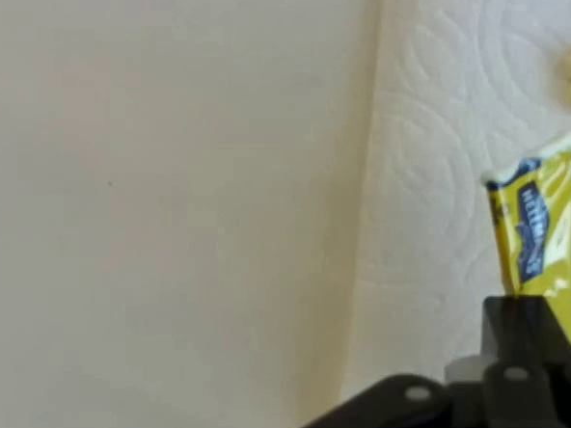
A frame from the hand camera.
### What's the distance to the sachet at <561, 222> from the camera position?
160 mm

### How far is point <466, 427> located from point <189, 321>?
159 mm

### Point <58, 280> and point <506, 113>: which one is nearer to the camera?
point <506, 113>

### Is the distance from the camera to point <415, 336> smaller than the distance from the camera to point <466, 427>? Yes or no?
no

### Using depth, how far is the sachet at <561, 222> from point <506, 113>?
42 mm

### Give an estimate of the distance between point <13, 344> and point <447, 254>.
188 mm

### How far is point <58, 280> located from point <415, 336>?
142 mm

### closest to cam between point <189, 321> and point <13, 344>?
point <189, 321>

